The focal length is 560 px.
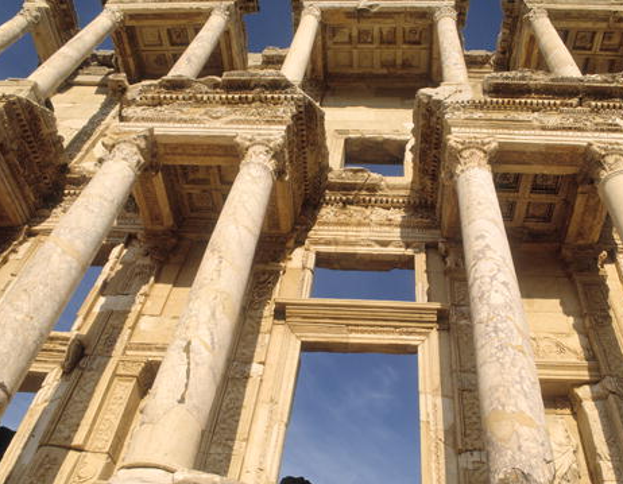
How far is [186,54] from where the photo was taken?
16245mm

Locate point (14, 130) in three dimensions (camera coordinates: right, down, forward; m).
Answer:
(-6.87, -2.58, 13.29)

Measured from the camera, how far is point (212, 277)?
8.37 meters

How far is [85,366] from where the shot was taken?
1089 centimetres

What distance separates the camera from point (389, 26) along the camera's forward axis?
1932 centimetres

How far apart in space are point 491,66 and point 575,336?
1371cm

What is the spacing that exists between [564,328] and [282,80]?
792 centimetres

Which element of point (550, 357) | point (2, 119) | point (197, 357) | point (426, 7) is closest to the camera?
point (197, 357)

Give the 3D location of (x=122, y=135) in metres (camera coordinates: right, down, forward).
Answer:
(-3.83, -2.15, 11.53)

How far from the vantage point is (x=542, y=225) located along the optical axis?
12983mm

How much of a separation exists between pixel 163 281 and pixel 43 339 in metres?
4.77

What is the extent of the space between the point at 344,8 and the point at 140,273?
1151 cm

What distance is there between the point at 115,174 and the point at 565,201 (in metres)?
9.59

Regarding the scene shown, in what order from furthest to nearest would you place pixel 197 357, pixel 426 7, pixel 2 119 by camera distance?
pixel 426 7
pixel 2 119
pixel 197 357

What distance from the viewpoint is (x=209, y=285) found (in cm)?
824

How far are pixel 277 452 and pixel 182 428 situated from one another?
10.3 feet

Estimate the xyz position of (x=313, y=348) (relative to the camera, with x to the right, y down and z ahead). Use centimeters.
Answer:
(5, 218, 1132)

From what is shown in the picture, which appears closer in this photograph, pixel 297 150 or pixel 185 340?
pixel 185 340

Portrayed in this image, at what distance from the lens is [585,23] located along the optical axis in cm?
1843

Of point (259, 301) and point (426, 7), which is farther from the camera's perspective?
point (426, 7)

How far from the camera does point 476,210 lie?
368 inches

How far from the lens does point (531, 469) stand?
584 centimetres
